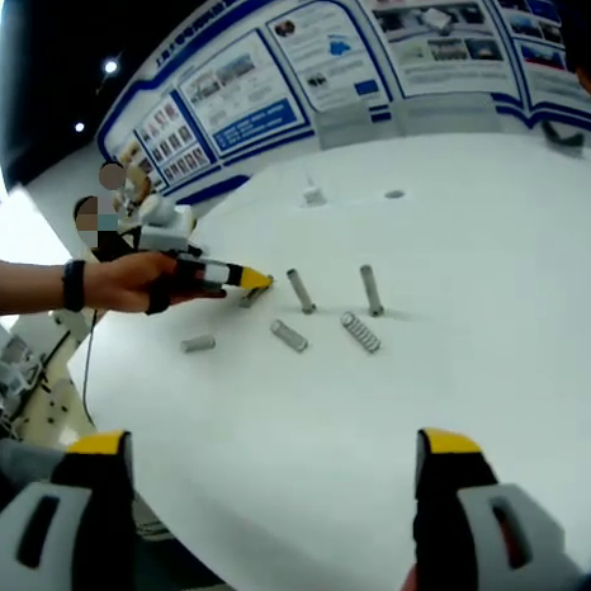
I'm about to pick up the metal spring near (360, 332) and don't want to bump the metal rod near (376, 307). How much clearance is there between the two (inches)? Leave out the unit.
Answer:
0.6
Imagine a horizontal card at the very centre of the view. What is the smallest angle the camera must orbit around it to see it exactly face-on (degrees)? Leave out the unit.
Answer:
54
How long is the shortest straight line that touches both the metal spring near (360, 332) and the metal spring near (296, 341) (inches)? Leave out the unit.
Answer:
1.5
